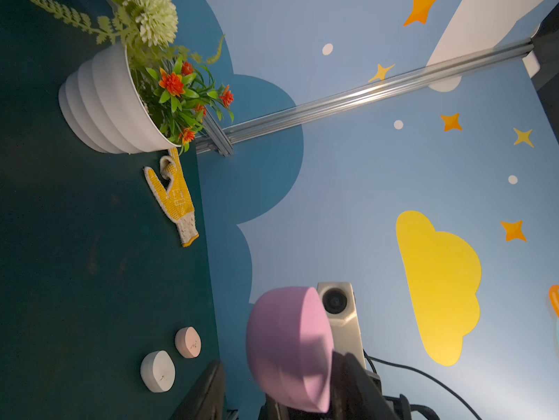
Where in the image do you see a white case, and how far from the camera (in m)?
[158, 372], 0.322 m

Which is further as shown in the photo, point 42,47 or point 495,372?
point 495,372

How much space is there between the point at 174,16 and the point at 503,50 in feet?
2.606

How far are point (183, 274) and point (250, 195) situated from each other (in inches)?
11.41

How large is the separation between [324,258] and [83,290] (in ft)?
1.639

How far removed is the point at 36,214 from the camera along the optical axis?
0.252 m

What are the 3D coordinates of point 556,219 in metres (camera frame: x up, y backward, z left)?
(-0.022, -0.559, -0.657)

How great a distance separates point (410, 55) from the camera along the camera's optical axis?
627mm

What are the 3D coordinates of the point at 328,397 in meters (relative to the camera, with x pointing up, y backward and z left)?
(-0.069, -0.087, -0.019)

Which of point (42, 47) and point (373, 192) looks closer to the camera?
point (42, 47)

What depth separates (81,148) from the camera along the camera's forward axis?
329mm

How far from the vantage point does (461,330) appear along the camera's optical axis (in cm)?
53.7

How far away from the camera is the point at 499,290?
54.3cm

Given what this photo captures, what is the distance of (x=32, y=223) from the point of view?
0.245 metres

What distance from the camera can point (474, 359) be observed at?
520 mm

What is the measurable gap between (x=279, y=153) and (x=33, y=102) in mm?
515

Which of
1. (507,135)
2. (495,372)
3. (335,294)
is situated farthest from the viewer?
(507,135)

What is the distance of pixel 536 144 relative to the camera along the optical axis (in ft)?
1.978
